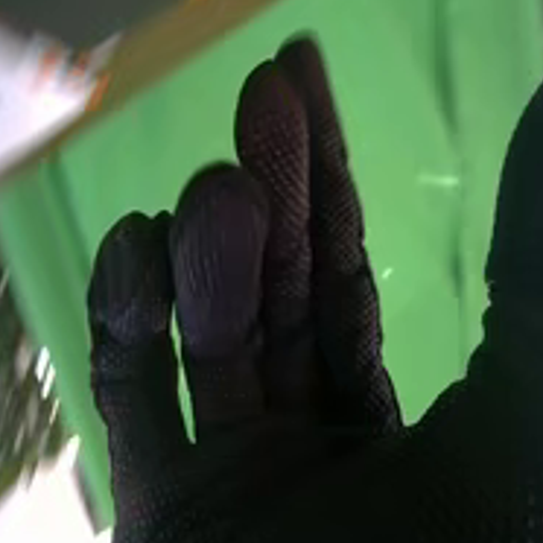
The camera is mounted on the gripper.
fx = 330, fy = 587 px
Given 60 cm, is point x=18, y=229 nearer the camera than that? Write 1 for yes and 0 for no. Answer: 0
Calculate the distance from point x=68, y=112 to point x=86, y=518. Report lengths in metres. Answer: 4.041 m
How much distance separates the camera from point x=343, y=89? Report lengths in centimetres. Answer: 110.4 cm
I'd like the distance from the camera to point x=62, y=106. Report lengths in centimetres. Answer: 30.9 cm
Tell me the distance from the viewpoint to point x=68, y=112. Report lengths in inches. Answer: 12.9 in
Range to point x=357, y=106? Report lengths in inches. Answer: 43.9 in
